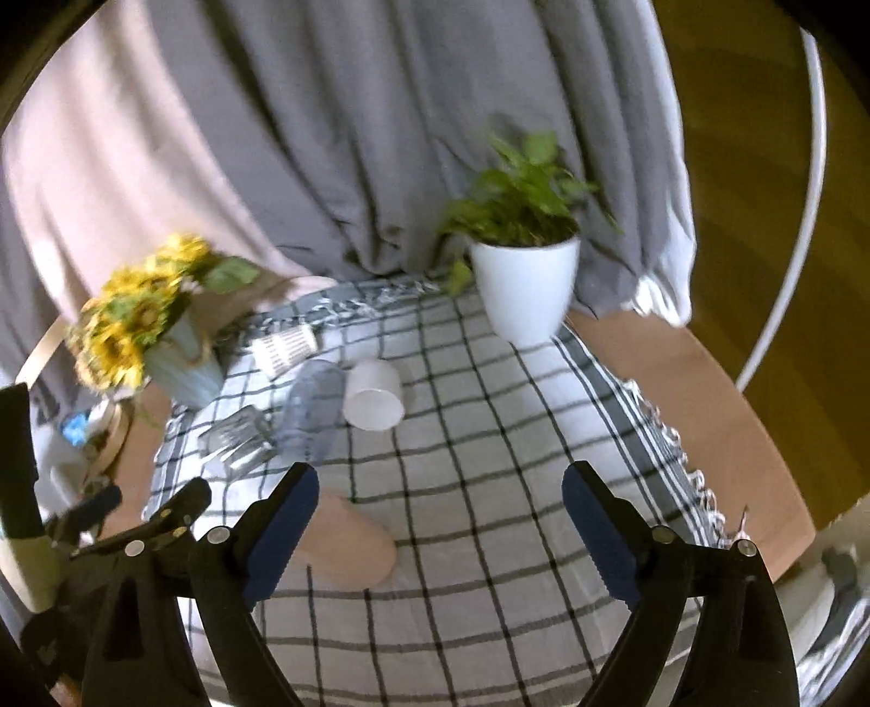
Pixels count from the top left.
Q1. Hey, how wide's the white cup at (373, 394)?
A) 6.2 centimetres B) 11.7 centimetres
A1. A)

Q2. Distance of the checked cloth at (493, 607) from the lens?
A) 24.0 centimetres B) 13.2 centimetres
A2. A)

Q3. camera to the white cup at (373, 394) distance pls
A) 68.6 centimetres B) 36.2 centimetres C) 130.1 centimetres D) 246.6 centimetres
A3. B)

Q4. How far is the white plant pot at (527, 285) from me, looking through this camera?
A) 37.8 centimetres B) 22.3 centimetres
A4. A)

